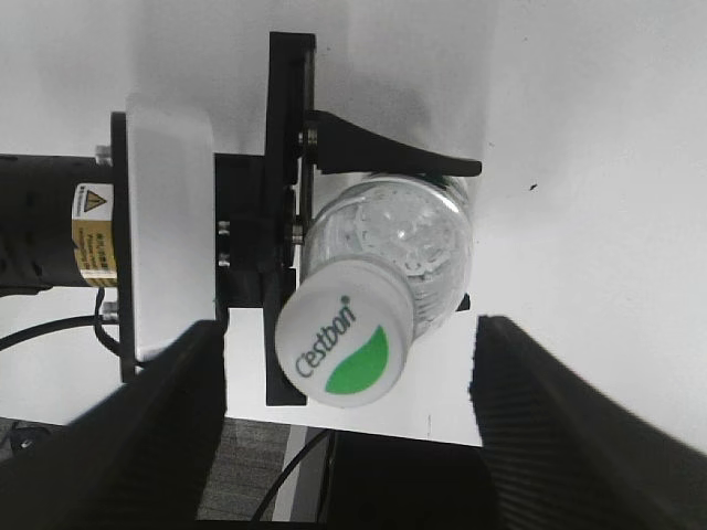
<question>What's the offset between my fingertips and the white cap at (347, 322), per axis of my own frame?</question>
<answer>Left 0.1 cm; up 0.9 cm; forward 0.1 cm</answer>
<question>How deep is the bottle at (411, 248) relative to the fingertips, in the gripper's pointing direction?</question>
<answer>5.9 cm</answer>
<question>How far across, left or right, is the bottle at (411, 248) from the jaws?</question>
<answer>Right 2.1 cm</answer>
